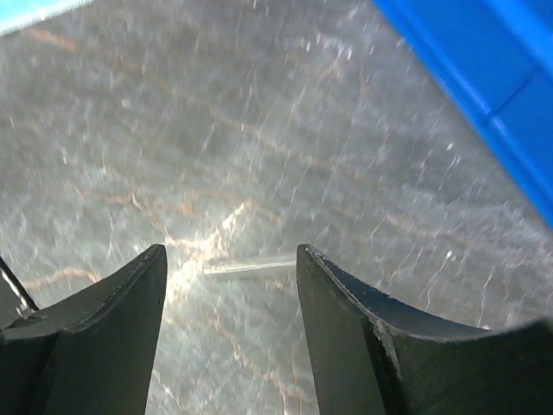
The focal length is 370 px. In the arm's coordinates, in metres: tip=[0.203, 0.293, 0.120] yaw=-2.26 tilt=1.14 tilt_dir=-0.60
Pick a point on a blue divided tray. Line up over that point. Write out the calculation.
Blue divided tray: at (510, 52)
Where the gripper would land: (266, 271)
Offset right in the image ≈ 0.132 m
Offset up in the image ≈ 0.097 m
Image right, in the arm's axes = (cos(yaw), sin(yaw)) = (cos(-2.26), sin(-2.26)) = (-0.636, -0.772)
Image up, in the arm's axes = (-sin(yaw), cos(yaw)) = (0.772, -0.636)
Move = offset right × image right + offset up × image up = 0.132 × (-0.636, -0.772) + 0.097 × (0.772, -0.636) = (-0.009, -0.164) m
Target = tip + move = (0.203, 0.293) + (-0.009, -0.164) = (0.194, 0.129) m
Length of the move = √((-0.009)² + (-0.164)²) = 0.164 m
Already lined up (within 0.02 m)? 0.164 ≥ 0.02, so no
